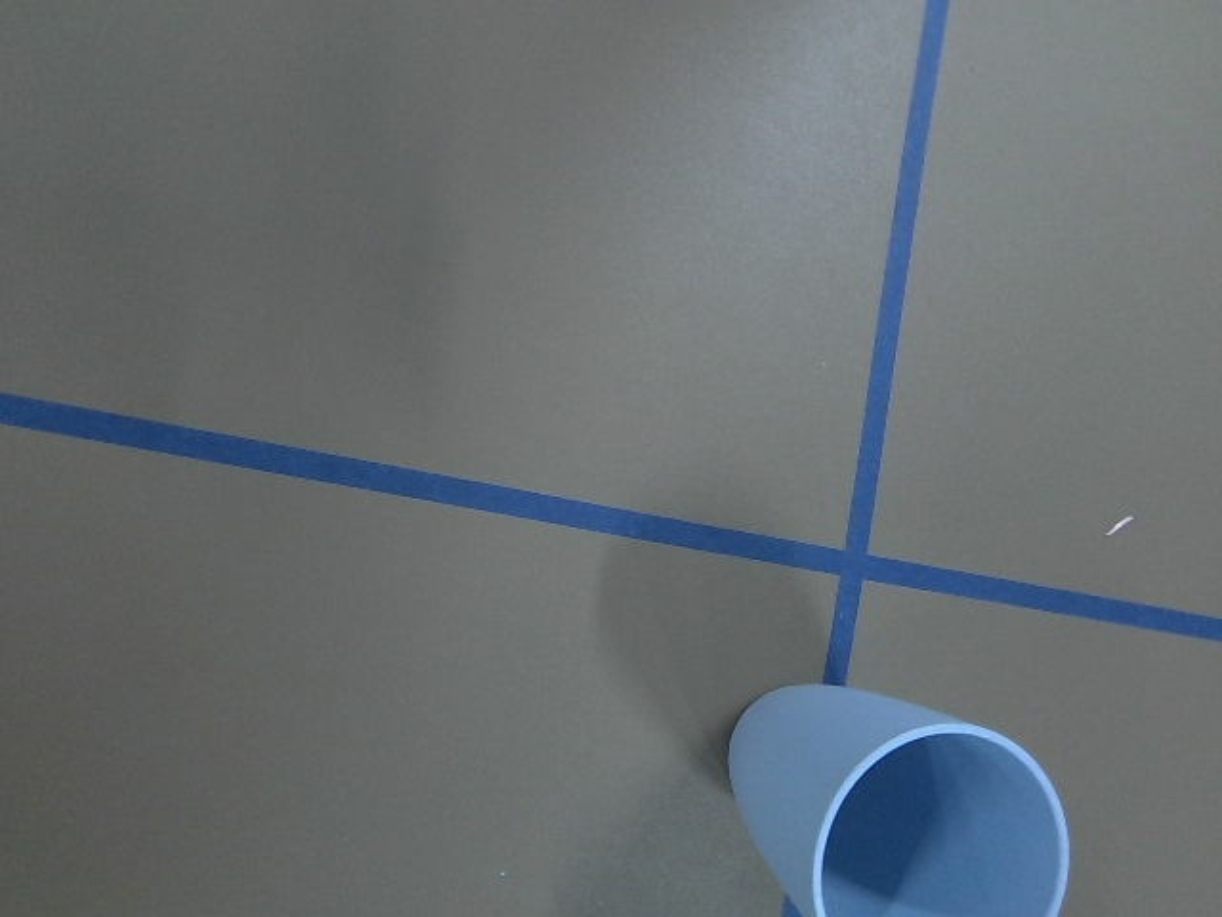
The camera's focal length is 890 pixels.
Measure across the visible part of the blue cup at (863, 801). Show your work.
Real size ≈ 10.0 cm
Edges: (737, 801), (1058, 801)
Size in the image = 1058 - 737 = 321 px
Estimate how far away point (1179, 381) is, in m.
0.387
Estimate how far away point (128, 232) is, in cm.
30.0
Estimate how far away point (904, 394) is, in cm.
35.9
